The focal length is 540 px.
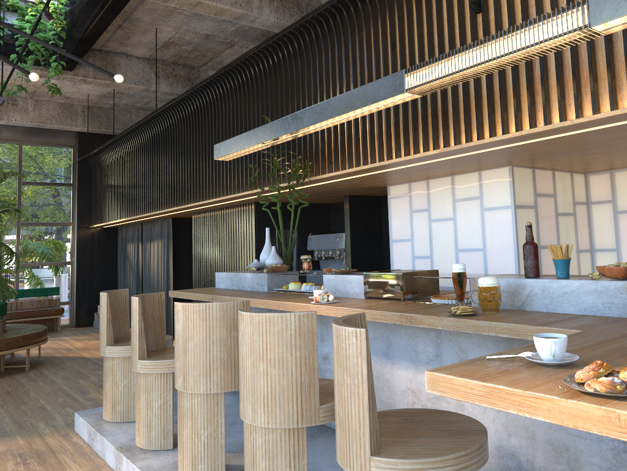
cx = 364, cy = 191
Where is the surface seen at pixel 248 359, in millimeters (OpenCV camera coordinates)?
(-513, 737, 2402)

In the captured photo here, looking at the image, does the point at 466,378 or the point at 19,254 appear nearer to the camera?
the point at 466,378

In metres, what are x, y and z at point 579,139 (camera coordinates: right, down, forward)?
(1.40, -0.34, 3.56)

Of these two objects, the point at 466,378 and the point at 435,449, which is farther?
the point at 435,449

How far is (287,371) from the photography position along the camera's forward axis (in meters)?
2.32

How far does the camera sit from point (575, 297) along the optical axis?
2.43 meters

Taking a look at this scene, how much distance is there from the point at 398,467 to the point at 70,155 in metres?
11.8

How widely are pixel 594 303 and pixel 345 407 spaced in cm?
121

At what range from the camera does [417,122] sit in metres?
4.14

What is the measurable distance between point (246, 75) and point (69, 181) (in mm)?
7222

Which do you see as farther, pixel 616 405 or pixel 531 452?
pixel 531 452

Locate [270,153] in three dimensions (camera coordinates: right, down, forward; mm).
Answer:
(-861, -352, 4925)

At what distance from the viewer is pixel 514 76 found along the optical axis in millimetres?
3423

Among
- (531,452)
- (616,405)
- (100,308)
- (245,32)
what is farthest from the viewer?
(245,32)

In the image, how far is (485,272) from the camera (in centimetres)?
482

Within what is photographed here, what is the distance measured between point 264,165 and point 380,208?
68.6 inches

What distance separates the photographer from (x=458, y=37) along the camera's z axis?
12.7 feet

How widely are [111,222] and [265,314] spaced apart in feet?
29.2

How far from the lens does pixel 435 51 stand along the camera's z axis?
4046mm

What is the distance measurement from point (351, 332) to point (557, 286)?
114 cm

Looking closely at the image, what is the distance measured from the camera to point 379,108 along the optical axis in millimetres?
3686

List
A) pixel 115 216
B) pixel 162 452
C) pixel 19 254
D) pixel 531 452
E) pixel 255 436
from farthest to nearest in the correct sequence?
pixel 19 254 → pixel 115 216 → pixel 162 452 → pixel 531 452 → pixel 255 436

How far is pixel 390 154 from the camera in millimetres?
4337
